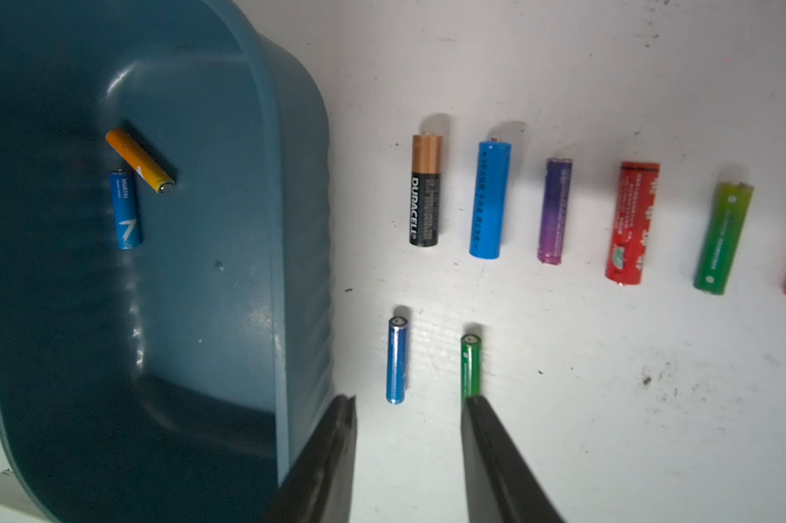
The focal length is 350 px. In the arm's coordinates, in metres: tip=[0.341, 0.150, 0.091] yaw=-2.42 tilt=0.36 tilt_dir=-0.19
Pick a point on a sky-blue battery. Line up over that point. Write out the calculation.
Sky-blue battery: pixel (489, 200)
Going straight down, the gripper lands at: (439, 292)
Offset right in the picture ~ 0.023 m
Offset up in the picture ~ 0.047 m
Picture right, in the arm's axes = (cos(yaw), sin(yaw)) = (cos(-2.42), sin(-2.42)) = (-0.751, -0.661)
Picture up, in the arm's axes = (-sin(yaw), cos(yaw)) = (0.661, -0.751)
Move = offset right * picture right + offset up * picture up = 0.023 * (-0.751, -0.661) + 0.047 * (0.661, -0.751) = (0.014, -0.051) m
Target = tip + move = (0.341, 0.150) + (0.014, -0.051) = (0.355, 0.099) m
Length of the move = sqrt(0.014**2 + (-0.051)**2) = 0.053 m
Already lined up (within 0.02 m)? 0.053 >= 0.02, so no
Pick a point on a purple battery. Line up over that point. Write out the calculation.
Purple battery: pixel (556, 210)
Going straight down, the gripper lands at: (439, 292)
Offset right in the picture ~ 0.050 m
Offset up in the picture ~ 0.044 m
Picture right, in the arm's axes = (cos(yaw), sin(yaw)) = (cos(-2.42), sin(-2.42)) = (-0.751, -0.661)
Picture up, in the arm's axes = (-sin(yaw), cos(yaw)) = (0.661, -0.751)
Move = offset right * picture right + offset up * picture up = 0.050 * (-0.751, -0.661) + 0.044 * (0.661, -0.751) = (-0.008, -0.066) m
Target = tip + move = (0.341, 0.150) + (-0.008, -0.066) = (0.333, 0.084) m
Length of the move = sqrt((-0.008)**2 + (-0.066)**2) = 0.066 m
Already lined up (within 0.02 m)? 0.066 >= 0.02, so no
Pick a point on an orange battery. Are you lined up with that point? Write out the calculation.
Orange battery: pixel (138, 162)
Going straight down, the gripper lands at: (439, 292)
Offset right in the picture ~ -0.163 m
Offset up in the picture ~ 0.060 m
Picture right, in the arm's axes = (cos(yaw), sin(yaw)) = (cos(-2.42), sin(-2.42)) = (-0.751, -0.661)
Picture up, in the arm's axes = (-sin(yaw), cos(yaw)) = (0.661, -0.751)
Move = offset right * picture right + offset up * picture up = -0.163 * (-0.751, -0.661) + 0.060 * (0.661, -0.751) = (0.162, 0.063) m
Target = tip + move = (0.341, 0.150) + (0.162, 0.063) = (0.503, 0.213) m
Length of the move = sqrt(0.162**2 + 0.063**2) = 0.174 m
Lined up (within 0.02 m)? 0.174 >= 0.02, so no
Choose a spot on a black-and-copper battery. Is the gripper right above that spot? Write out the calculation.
Black-and-copper battery: pixel (426, 190)
Going straight down, the gripper lands at: (439, 292)
Offset right in the picture ~ -0.005 m
Offset up in the picture ~ 0.050 m
Picture right, in the arm's axes = (cos(yaw), sin(yaw)) = (cos(-2.42), sin(-2.42)) = (-0.751, -0.661)
Picture up, in the arm's axes = (-sin(yaw), cos(yaw)) = (0.661, -0.751)
Move = offset right * picture right + offset up * picture up = -0.005 * (-0.751, -0.661) + 0.050 * (0.661, -0.751) = (0.037, -0.034) m
Target = tip + move = (0.341, 0.150) + (0.037, -0.034) = (0.378, 0.116) m
Length of the move = sqrt(0.037**2 + (-0.034)**2) = 0.050 m
Lined up (within 0.02 m)? 0.050 >= 0.02, so no
